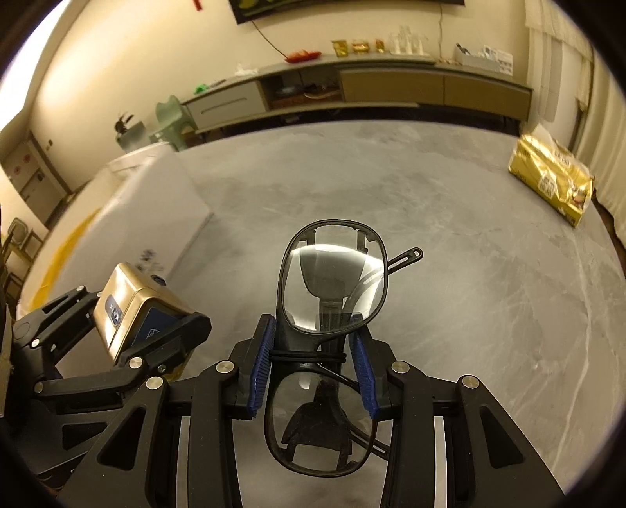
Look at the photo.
### Point to the long low cabinet, then give the depth in inches.
352,90, 43 inches

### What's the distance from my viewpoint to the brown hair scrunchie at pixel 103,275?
I can't answer that: there isn't a brown hair scrunchie in the photo.

### Estimate how far from the lens the white box at pixel 129,219 is.
About 8 inches.

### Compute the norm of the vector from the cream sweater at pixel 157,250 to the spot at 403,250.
I can't see the cream sweater here.

